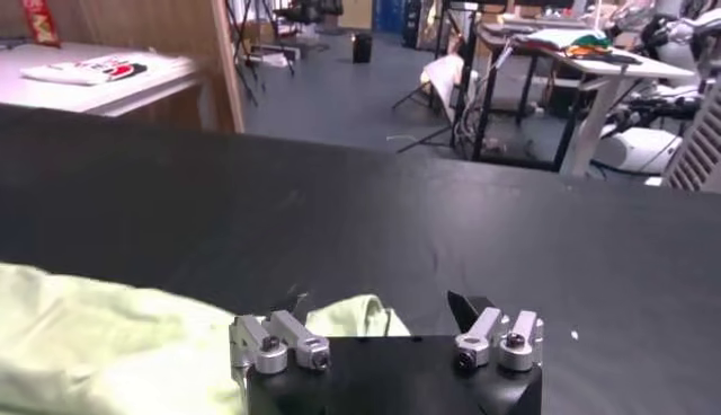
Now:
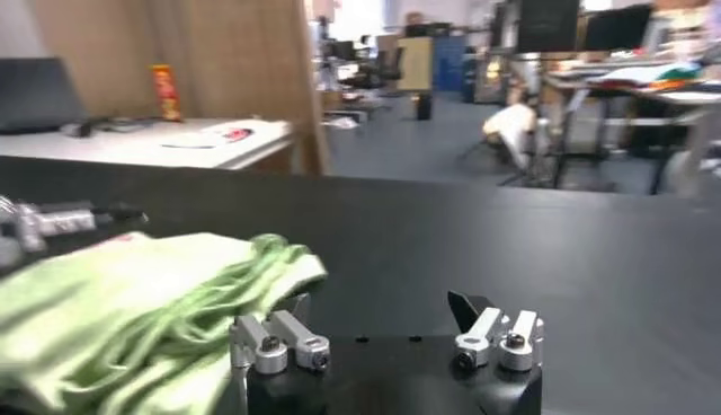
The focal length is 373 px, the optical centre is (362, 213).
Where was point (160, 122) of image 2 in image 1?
[30, 44]
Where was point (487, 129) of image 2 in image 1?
[422, 78]
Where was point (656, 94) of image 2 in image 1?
[571, 59]
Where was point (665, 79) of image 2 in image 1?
[579, 45]
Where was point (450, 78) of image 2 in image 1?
[392, 18]
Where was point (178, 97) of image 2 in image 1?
[52, 15]
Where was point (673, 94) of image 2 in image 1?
[584, 61]
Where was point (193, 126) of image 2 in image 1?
[70, 55]
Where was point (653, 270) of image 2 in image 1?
[515, 251]
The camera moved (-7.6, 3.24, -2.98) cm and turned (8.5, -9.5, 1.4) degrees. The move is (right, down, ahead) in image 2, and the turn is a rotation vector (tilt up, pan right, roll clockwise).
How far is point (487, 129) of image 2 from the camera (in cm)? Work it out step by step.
Same point in image 1: (422, 78)
Lens distortion: small
With the camera's turn undone = (422, 78) rotated by (-8.5, 9.5, -1.4) degrees = (481, 132)
Disparity in x = 481 - 487 = -6 px, too small to triangulate
Depth: about 361.6 cm
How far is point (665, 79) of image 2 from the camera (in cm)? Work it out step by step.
Same point in image 1: (579, 45)
Lens distortion: small
With the camera's turn undone = (579, 45) rotated by (-8.5, 9.5, -1.4) degrees = (651, 87)
Disparity in x = 651 - 665 = -14 px
Pixels from centre = 651 - 362 = 289 px
Depth = (focal length * move right - pixels from centre * move ahead) / disparity = (373 * (-7.6) - 289 * (-2.98)) / (-14) = (-2834.8 - (-861.22)) / (-14) = -1973.58 / (-14) = 141.0 cm
